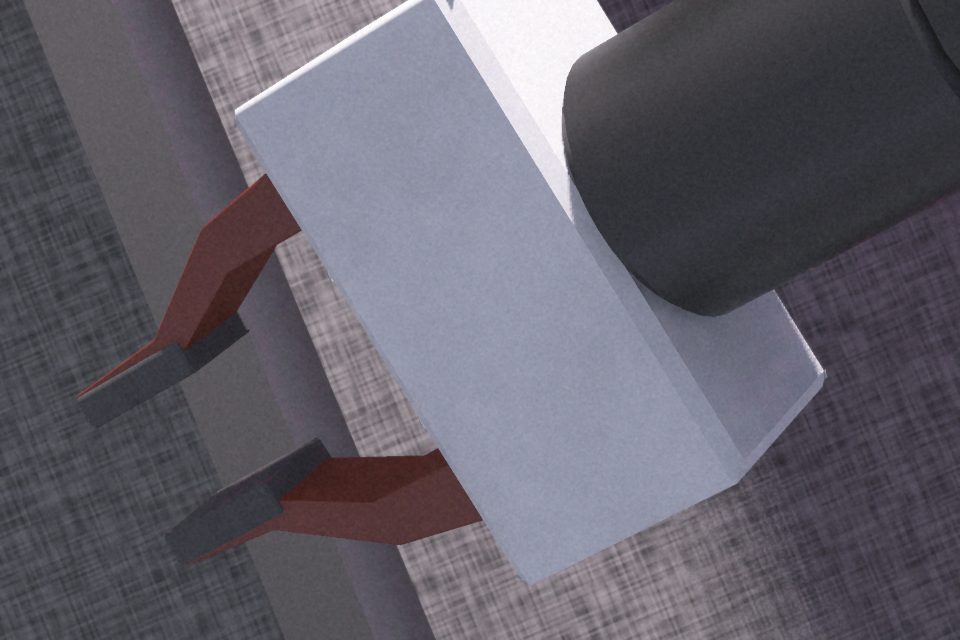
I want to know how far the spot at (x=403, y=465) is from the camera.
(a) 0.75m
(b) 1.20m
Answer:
a
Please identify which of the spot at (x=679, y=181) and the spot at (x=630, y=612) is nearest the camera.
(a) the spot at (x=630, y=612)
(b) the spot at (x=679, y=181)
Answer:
b
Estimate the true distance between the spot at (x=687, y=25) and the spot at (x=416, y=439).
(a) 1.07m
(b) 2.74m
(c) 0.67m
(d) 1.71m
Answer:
a
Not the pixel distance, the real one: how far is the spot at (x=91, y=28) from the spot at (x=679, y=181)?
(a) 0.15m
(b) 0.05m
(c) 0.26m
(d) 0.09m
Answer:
c
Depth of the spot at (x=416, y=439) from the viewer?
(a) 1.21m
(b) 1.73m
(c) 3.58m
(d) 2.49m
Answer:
b
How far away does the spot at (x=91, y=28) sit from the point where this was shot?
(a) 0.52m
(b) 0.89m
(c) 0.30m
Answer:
b
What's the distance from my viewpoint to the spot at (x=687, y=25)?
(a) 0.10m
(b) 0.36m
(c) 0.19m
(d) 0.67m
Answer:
d
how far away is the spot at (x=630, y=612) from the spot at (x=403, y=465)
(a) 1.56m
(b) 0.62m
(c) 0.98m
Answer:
c
